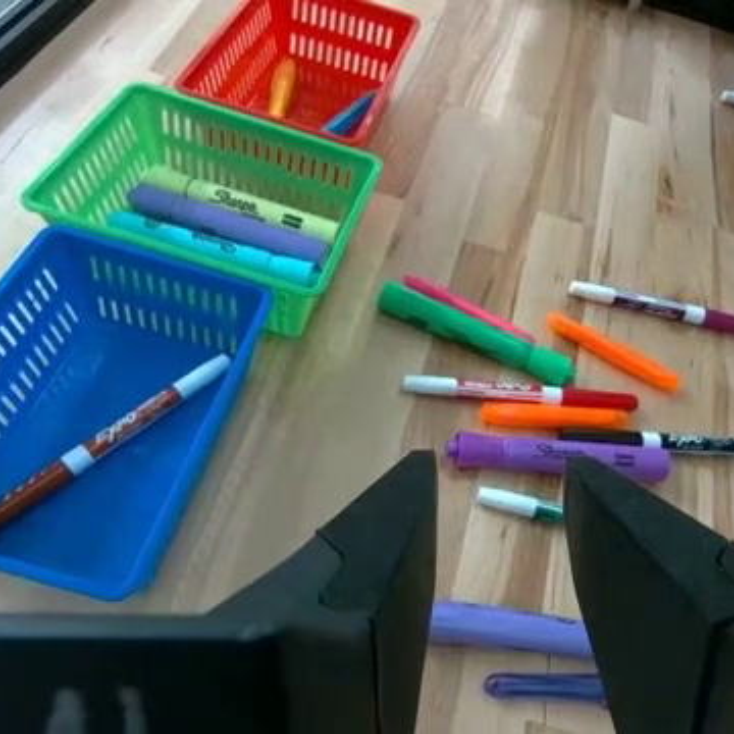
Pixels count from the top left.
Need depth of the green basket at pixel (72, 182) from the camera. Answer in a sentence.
I'd say 341 mm.
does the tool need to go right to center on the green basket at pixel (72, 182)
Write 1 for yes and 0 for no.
0
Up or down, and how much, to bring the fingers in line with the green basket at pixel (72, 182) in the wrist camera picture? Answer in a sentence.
That's 32 mm up, gripper frame.
